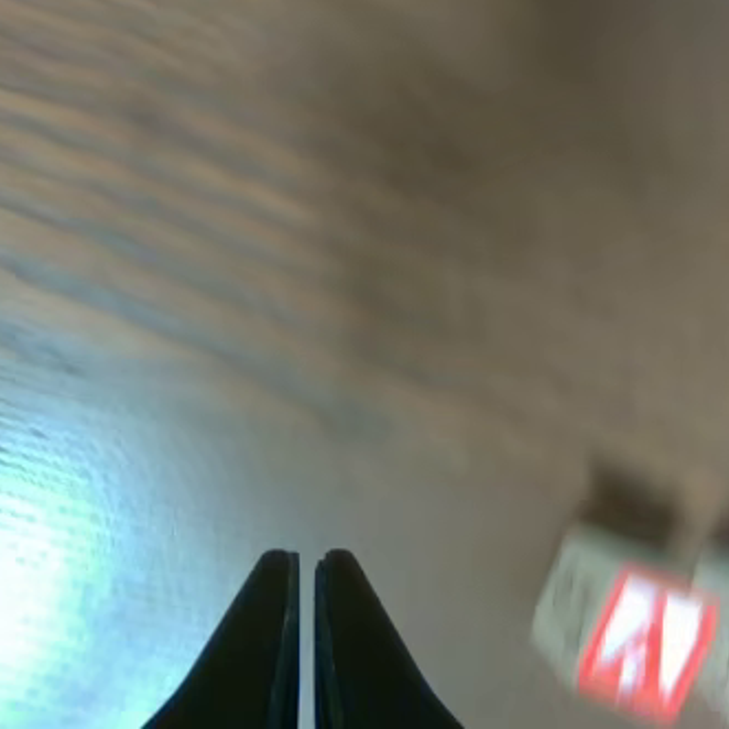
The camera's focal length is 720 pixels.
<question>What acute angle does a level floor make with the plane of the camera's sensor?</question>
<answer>11 deg</answer>
